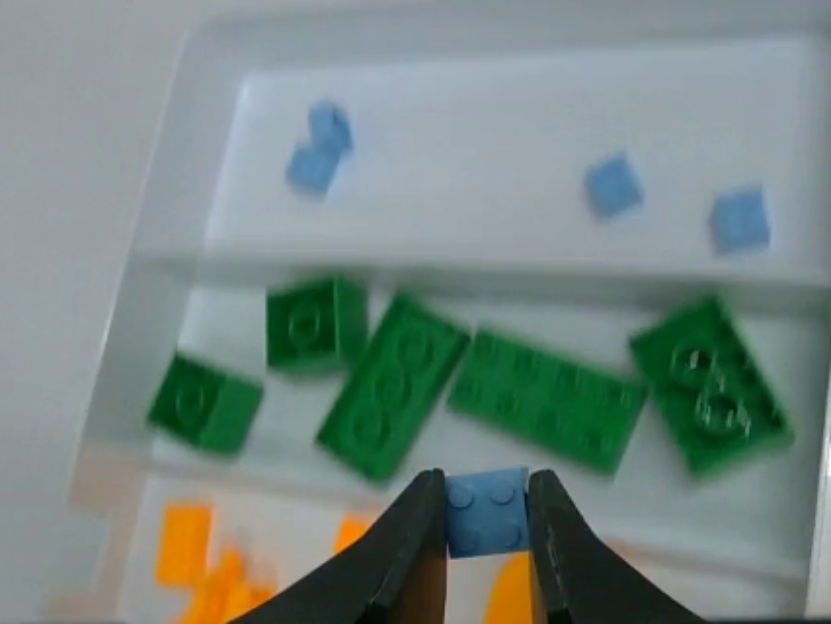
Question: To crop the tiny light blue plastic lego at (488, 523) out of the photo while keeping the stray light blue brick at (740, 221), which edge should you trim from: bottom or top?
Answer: bottom

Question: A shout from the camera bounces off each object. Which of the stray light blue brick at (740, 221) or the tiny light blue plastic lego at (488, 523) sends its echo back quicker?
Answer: the tiny light blue plastic lego

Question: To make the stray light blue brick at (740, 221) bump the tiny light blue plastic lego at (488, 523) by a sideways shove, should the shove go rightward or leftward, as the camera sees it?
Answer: leftward

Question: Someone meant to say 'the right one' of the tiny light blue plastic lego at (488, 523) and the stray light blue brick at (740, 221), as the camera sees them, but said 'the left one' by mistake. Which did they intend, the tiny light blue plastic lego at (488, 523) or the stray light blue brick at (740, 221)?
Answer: the stray light blue brick

